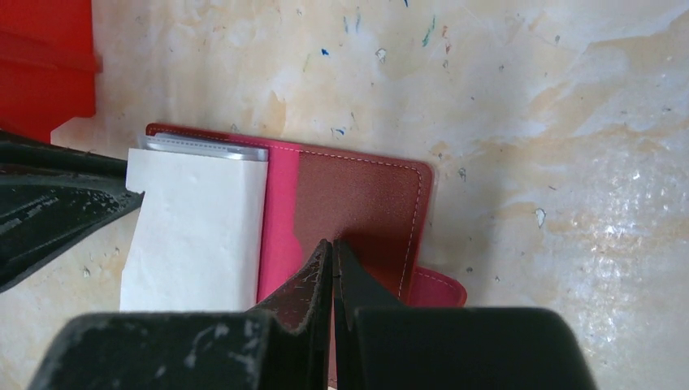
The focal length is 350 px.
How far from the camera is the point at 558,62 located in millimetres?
114

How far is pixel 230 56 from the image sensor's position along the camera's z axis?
0.562ft

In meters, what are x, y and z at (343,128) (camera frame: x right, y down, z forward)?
(-0.001, -0.029, 0.150)

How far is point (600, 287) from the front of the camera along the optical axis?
0.382 feet

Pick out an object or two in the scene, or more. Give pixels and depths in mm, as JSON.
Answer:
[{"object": "bright red plastic open box", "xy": [41, 57], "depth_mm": 186}]

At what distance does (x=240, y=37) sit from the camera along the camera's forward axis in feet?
0.55

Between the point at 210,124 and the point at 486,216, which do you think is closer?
the point at 486,216

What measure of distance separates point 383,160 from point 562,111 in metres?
0.06

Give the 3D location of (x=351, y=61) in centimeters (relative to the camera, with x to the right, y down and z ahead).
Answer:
(0.3, -5.6, 14.5)

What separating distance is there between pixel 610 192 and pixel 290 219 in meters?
0.12

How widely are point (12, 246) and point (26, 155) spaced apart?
1.60 inches

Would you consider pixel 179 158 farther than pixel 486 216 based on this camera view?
Yes

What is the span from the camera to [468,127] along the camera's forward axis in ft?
0.42

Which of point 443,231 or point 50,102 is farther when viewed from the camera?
point 50,102

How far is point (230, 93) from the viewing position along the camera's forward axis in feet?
0.57

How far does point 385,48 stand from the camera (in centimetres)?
13.8

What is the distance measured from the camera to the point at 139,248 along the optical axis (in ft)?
0.56

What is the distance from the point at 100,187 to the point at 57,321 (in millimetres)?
193
